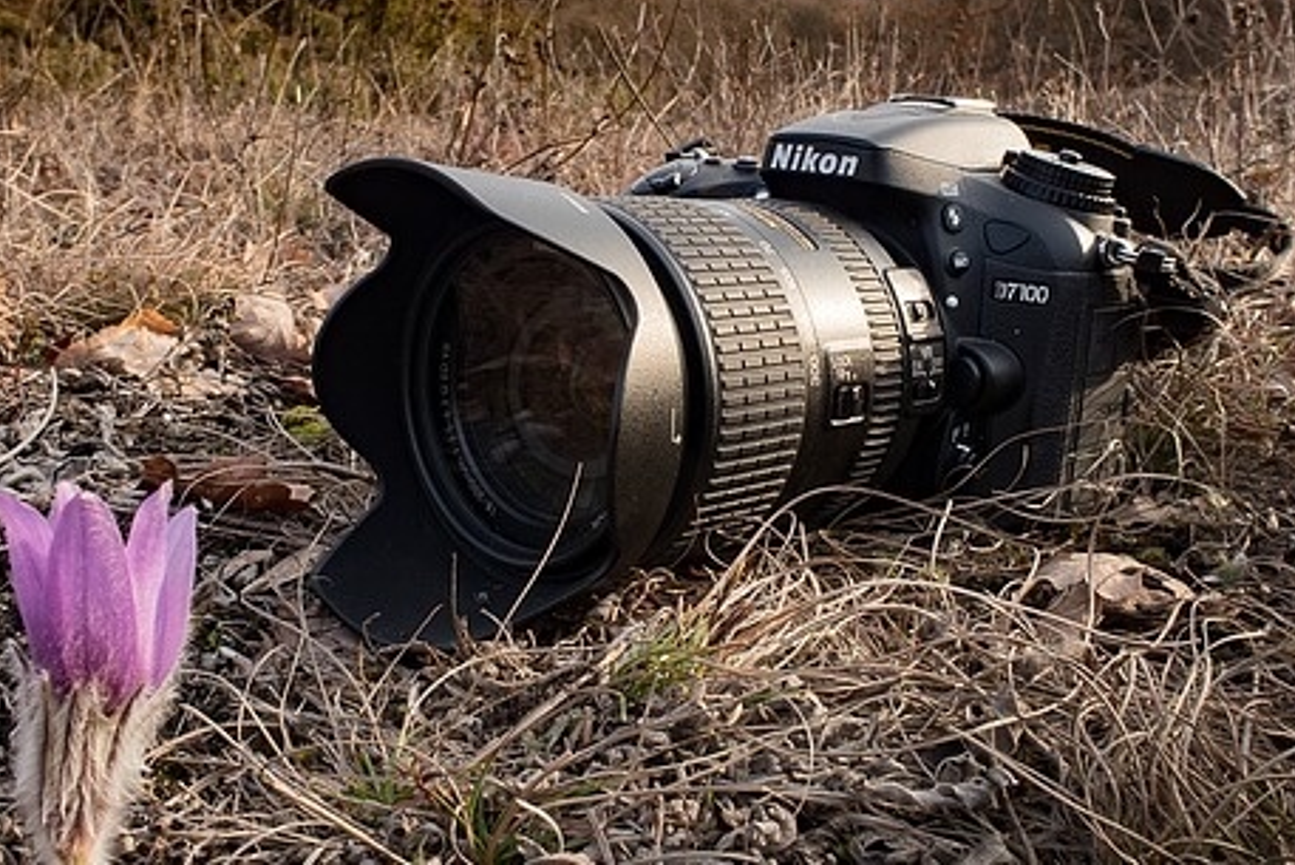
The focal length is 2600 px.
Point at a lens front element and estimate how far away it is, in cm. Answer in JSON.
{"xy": [525, 398], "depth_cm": 58.4}
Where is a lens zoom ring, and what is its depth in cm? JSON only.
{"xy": [738, 355], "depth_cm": 54.4}
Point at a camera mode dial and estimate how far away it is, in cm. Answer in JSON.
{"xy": [1061, 180], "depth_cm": 60.4}
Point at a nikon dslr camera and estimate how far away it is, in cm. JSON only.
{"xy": [741, 344], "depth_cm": 54.5}
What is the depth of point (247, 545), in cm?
62.2
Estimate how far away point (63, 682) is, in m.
0.386
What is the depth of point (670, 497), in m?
0.542
